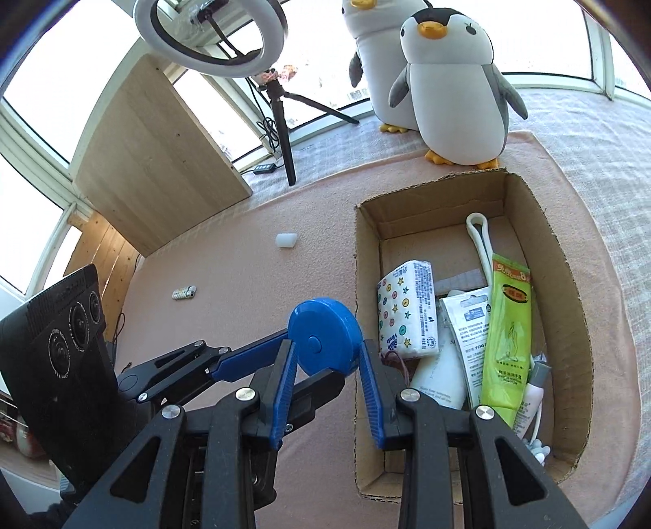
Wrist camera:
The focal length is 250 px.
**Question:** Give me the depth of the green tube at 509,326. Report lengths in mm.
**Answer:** Around 154mm.

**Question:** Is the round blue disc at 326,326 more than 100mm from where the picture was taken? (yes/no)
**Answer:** Yes.

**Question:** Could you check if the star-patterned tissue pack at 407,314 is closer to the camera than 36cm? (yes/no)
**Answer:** Yes.

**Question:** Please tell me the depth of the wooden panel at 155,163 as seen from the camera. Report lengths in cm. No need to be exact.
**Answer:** Around 43cm.

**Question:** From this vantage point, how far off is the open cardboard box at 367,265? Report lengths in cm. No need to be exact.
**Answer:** Around 23cm.

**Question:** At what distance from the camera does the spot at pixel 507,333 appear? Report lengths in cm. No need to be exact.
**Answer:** Around 15cm.

